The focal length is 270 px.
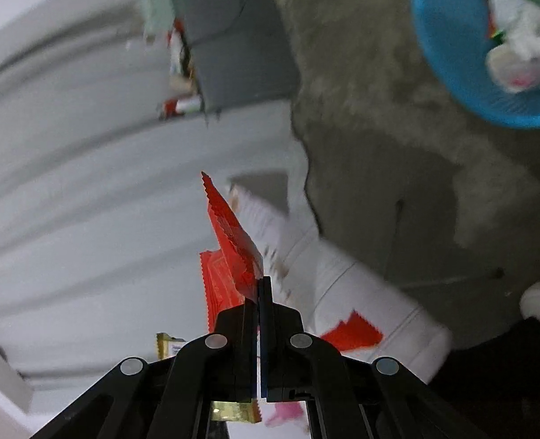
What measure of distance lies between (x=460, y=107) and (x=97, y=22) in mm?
1393

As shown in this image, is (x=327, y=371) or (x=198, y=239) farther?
(x=198, y=239)

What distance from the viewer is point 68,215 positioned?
1.024m

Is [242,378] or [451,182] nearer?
[242,378]

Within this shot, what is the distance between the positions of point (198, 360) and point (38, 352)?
2.016 metres

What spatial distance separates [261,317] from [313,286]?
0.841ft

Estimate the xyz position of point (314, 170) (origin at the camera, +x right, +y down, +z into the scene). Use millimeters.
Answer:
(197, -216, 1190)

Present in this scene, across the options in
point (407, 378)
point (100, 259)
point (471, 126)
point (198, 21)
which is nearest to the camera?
point (407, 378)

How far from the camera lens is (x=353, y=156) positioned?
876 mm

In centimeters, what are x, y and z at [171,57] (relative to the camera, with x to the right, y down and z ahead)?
(-38.2, -64.0, 90.5)

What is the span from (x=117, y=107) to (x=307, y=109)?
0.831 m

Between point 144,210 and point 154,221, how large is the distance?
7.3 cm

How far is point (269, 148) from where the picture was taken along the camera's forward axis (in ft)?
3.993

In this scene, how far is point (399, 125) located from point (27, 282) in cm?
176.7

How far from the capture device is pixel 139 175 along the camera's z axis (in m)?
1.075

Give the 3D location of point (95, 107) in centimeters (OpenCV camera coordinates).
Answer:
(-77.8, -50.6, 98.7)

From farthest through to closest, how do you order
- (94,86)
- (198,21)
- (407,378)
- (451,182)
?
1. (94,86)
2. (198,21)
3. (451,182)
4. (407,378)

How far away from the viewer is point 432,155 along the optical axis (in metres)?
0.556

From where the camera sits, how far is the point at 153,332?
1.370 meters

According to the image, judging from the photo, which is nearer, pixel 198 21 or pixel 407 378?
pixel 407 378

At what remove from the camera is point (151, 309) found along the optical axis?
1.322 metres

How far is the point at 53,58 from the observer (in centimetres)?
81.4

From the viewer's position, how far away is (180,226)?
1.236 meters
